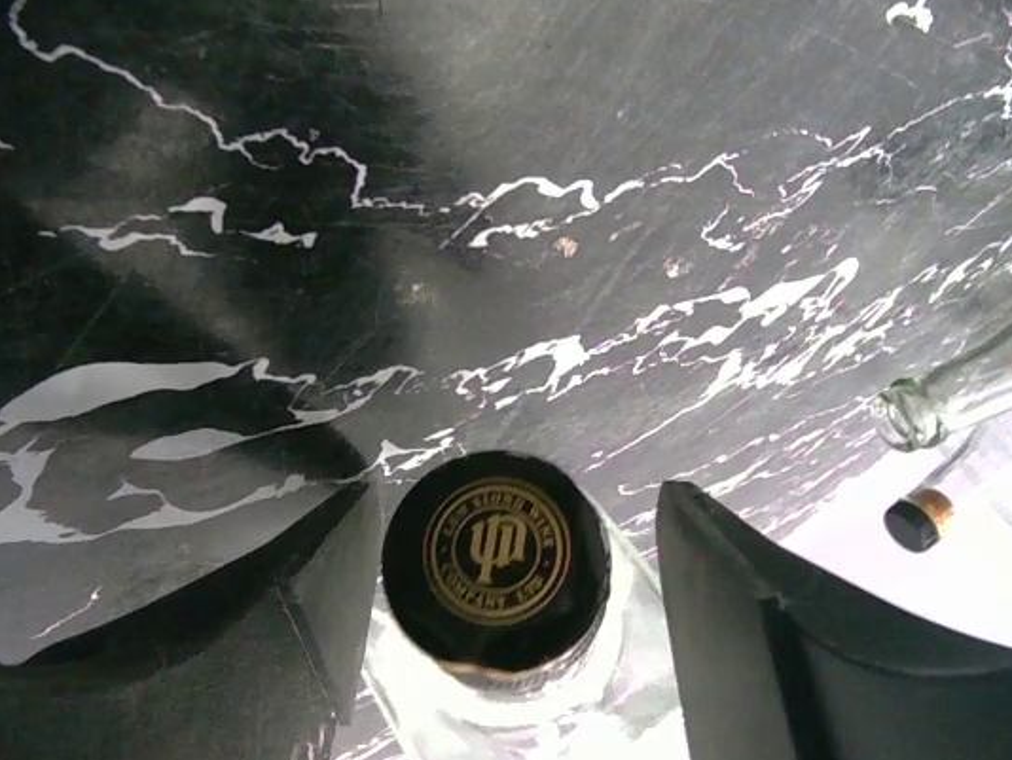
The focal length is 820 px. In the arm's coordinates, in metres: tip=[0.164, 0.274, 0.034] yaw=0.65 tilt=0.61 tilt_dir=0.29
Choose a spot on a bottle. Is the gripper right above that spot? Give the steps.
Bottle: pixel (518, 652)
Where the gripper would land: (468, 423)
Gap right in the picture: about -0.019 m (measured parallel to the ground, though from here the point appears right of the landing spot)
Gap up in the picture: about 0.036 m (measured parallel to the ground, though from here the point appears below the landing spot)
Picture right, in the arm's axes = (cos(yaw), sin(yaw)) = (cos(0.65), sin(0.65)) = (0.796, 0.605)
Picture up, in the arm's axes = (-sin(yaw), cos(yaw)) = (-0.605, 0.796)
Move = gap right * picture right + gap up * picture up = -0.019 * (0.796, 0.605) + 0.036 * (-0.605, 0.796) = (-0.037, 0.017) m
New position = tip + move = (0.164, 0.274) + (-0.037, 0.017) = (0.127, 0.291) m
Length of the move = sqrt((-0.037)^2 + 0.017^2) = 0.041 m
Lined up (within 0.02 m)? 0.041 >= 0.02, so no
